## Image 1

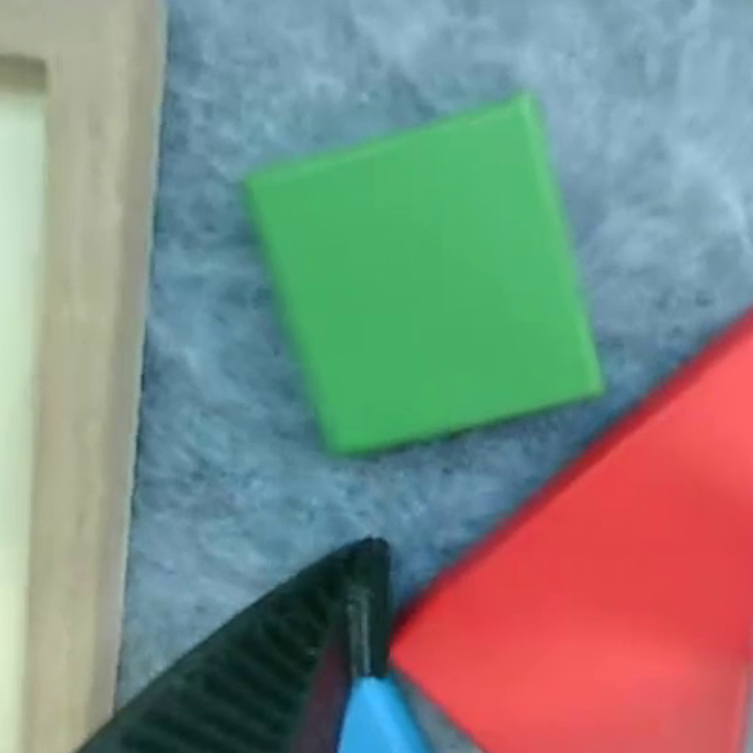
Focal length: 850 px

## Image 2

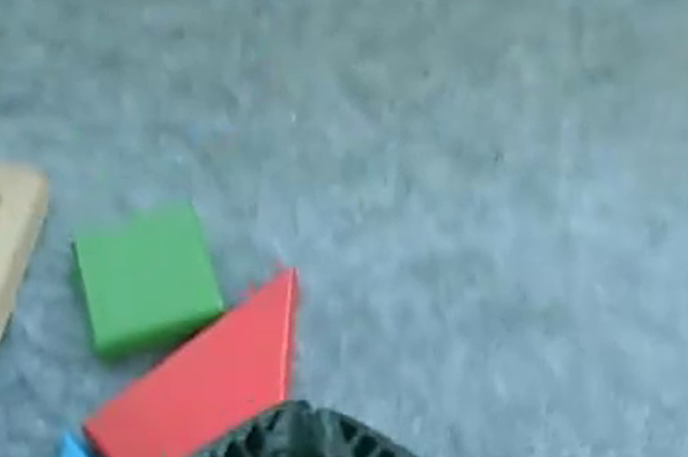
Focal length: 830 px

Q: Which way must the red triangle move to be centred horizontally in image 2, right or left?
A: right
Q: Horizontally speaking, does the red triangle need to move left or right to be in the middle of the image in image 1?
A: left
